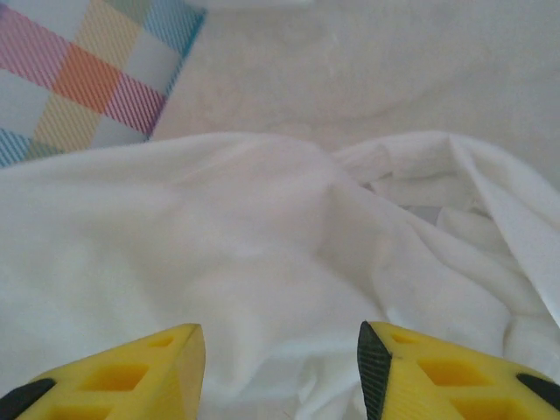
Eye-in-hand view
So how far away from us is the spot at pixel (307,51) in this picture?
About 41.6cm.
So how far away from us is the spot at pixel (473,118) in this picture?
About 26.7cm.
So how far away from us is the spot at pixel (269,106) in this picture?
About 43.6cm.
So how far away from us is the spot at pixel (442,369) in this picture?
About 7.2cm.
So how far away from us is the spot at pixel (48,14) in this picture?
About 53.5cm.
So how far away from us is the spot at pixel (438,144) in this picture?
About 26.9cm.
